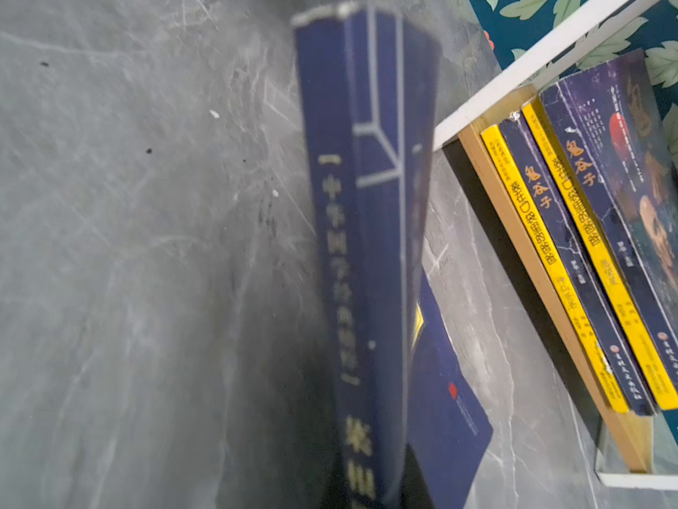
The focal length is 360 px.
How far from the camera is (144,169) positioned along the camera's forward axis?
13.5cm

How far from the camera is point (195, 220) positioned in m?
0.14

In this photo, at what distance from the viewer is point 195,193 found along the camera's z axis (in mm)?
144

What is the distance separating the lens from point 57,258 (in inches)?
4.47

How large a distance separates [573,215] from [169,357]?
0.23 m

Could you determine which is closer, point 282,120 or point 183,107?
point 183,107

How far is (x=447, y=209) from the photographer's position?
0.835ft

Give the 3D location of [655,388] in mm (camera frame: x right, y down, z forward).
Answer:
(206, 82, 218)

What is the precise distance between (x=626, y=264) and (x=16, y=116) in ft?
0.95

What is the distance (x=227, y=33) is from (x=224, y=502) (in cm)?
18.3

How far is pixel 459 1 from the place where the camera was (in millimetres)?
412

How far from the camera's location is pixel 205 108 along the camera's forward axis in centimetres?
15.8

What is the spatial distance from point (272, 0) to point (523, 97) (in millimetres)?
166

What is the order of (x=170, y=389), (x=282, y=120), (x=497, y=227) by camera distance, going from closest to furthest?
(x=170, y=389) < (x=282, y=120) < (x=497, y=227)

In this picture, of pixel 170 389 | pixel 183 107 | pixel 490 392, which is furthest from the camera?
pixel 490 392

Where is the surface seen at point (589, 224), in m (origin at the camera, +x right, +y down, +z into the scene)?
(0.159, -0.018, 0.217)

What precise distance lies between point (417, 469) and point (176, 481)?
2.94 inches

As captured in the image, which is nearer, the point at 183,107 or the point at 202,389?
the point at 202,389

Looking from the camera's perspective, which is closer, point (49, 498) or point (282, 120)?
point (49, 498)

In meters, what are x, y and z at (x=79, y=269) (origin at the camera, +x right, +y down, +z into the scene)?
(-0.077, 0.004, 0.116)

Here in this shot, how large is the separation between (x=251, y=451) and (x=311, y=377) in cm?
3.3

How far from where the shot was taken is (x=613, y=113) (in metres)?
0.23

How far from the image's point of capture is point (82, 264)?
11.7 cm
